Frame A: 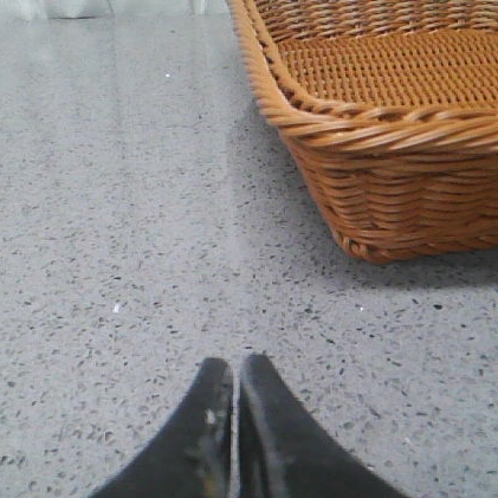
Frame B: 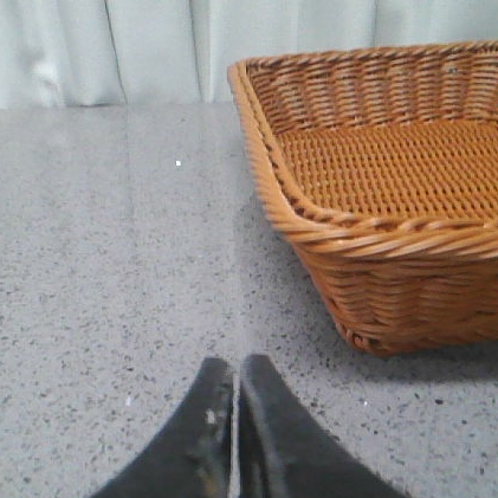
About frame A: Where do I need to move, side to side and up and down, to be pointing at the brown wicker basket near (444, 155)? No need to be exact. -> Right: 0.06 m and up: 0.04 m.
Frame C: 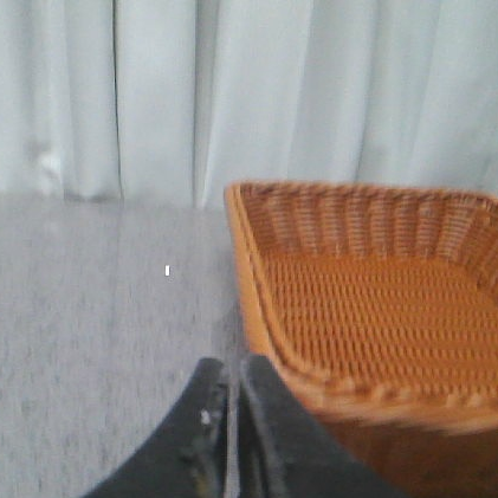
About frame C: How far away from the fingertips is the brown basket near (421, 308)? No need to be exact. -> 0.33 m.
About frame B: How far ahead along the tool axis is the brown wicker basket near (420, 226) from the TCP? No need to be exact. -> 0.08 m.
